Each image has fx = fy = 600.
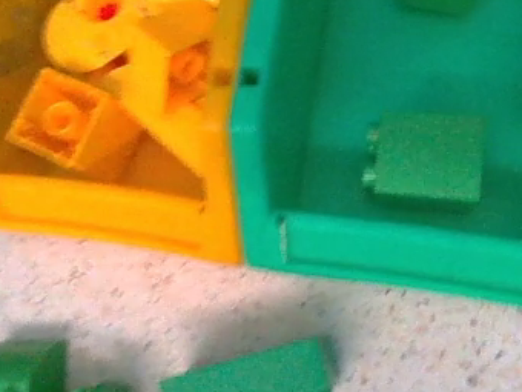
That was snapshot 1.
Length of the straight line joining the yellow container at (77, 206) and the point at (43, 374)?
Roughly 7.7 centimeters in a straight line.
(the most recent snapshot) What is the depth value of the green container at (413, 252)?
Somewhere near 20.5 centimeters.
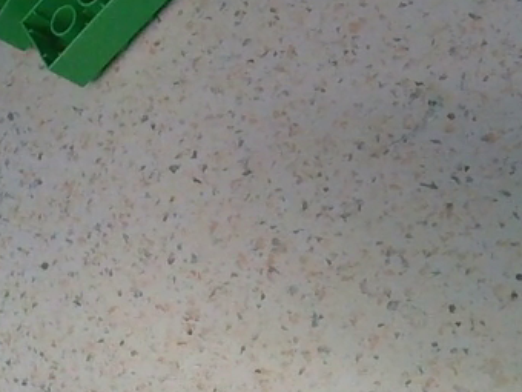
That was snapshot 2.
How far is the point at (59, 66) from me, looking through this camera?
About 24.0 centimeters from the camera.
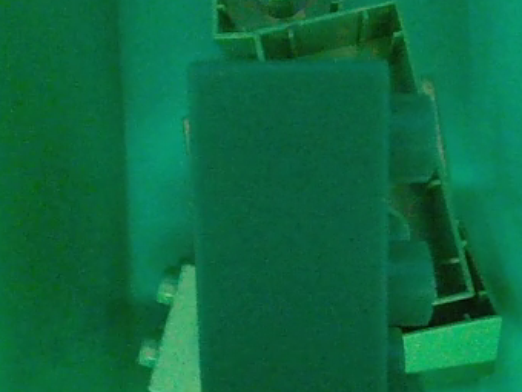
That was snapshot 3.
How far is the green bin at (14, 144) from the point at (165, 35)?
Close to 6.9 centimeters.
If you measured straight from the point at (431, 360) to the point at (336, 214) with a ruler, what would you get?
Estimated: 9.3 centimeters.
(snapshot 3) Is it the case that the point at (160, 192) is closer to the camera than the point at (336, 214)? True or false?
false
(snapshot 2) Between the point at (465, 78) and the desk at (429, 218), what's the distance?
roughly 4.5 centimeters
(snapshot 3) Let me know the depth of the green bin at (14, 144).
Depth: 11.1 centimeters.
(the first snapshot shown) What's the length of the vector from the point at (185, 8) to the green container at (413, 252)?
Looks like 12.5 centimeters.
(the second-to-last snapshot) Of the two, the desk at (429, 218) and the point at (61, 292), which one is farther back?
Probably the point at (61, 292).
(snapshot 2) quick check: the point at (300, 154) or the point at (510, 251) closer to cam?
The point at (510, 251) is nearer.
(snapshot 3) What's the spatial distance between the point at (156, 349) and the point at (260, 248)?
I'd say 8.9 centimeters.
